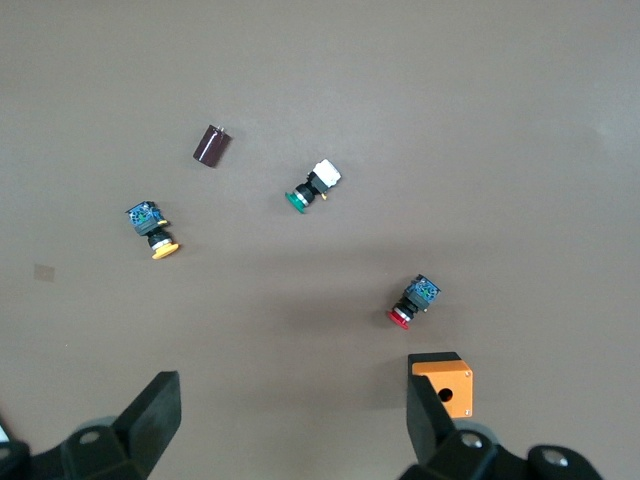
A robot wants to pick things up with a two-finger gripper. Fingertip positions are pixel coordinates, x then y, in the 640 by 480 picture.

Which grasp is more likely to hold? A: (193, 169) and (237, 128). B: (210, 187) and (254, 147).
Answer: A

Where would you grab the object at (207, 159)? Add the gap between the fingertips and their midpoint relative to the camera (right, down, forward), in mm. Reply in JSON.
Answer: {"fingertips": [[198, 137], [229, 156]], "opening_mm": 50, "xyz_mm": [-153, -133, 542]}

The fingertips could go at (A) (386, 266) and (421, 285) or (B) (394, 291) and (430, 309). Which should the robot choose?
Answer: B

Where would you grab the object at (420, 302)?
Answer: [[392, 283], [433, 314]]

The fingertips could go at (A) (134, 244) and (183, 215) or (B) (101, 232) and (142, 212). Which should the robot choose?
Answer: A

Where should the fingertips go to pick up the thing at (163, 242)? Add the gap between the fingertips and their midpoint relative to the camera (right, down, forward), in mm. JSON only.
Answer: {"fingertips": [[141, 238], [174, 217]], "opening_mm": 59, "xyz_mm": [-237, -19, 557]}

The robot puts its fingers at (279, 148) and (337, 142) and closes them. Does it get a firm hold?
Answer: No

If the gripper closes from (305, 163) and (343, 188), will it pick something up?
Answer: Yes

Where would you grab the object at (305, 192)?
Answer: [[301, 172], [328, 203]]

